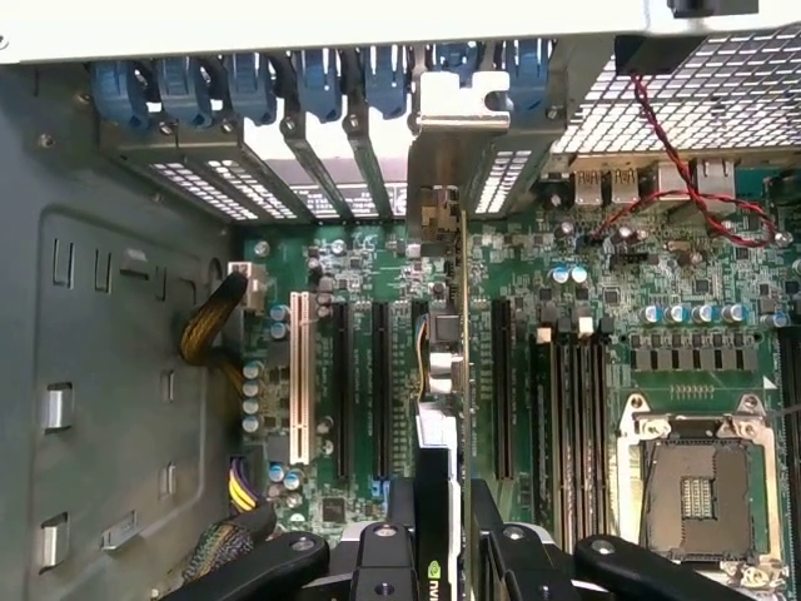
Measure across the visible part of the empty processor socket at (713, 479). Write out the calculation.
Actual size ≈ 7.8 cm
Edges: (617, 486), (777, 476)
Size in pixels = √((777 - 617)² + (486 - 476)²) = 160 px
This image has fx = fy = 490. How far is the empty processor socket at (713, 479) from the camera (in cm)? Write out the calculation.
Distance from the camera = focal length × actual size / size in pixels = 490 × 7.8 / 160 = 23.9 cm
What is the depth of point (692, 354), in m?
0.25
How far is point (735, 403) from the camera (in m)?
0.24
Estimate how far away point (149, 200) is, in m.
0.19
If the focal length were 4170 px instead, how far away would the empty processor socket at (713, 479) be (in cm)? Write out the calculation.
Distance from the camera = focal length × actual size / size in pixels = 4170 × 7.8 / 160 = 203.3 cm
